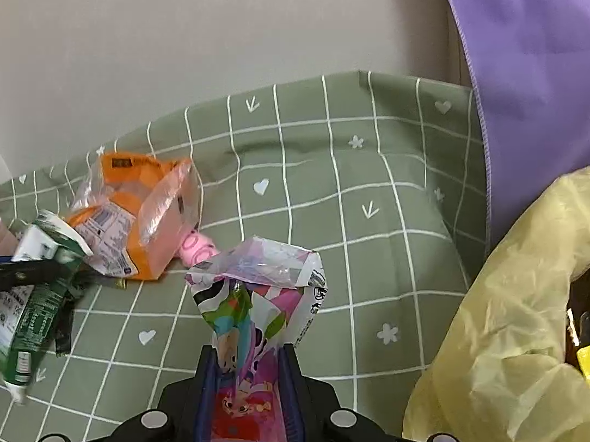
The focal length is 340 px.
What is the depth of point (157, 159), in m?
0.310
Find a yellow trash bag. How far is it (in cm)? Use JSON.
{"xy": [497, 386], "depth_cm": 8.9}
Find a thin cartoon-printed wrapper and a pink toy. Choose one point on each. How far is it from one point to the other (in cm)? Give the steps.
Thin cartoon-printed wrapper: pixel (259, 296), depth: about 11.6 cm
Pink toy: pixel (198, 247), depth: about 29.3 cm
Gap in the image plane: about 5.5 cm
Depth gap = 29.3 - 11.6 = 17.7 cm
Total distance = sqrt(gap in the image plane^2 + depth gap^2) = sqrt(5.5^2 + 17.7^2) = 18.5 cm
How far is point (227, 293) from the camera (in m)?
0.121
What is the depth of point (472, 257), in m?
0.276
